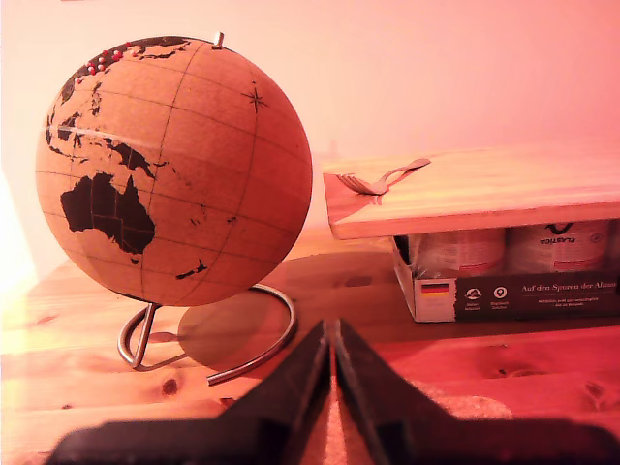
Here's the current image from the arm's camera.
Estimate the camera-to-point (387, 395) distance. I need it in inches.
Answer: The depth is 3.4 inches.
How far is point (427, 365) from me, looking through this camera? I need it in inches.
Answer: It's 16.8 inches away.
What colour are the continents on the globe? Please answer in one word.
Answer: Black
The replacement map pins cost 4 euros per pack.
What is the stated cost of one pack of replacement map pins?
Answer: One pack of replacement map pins costs 4 euros.
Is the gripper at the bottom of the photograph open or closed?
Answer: Closed, or very nearly so.
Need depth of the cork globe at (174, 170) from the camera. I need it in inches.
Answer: That's 12.9 inches.
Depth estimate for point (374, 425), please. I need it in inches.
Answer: Point (374, 425) sits about 3.0 inches away.
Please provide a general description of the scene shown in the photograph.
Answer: A globe with dark landmasses rests on a curved metal stand upon a wooden surface. To its right, a fork lies on a raised wooden board, beneath which an open carton holds packaged items. The whole scene is bathed in a reddish light, and the dark fingers of a gripper extend in from the bottom edge.
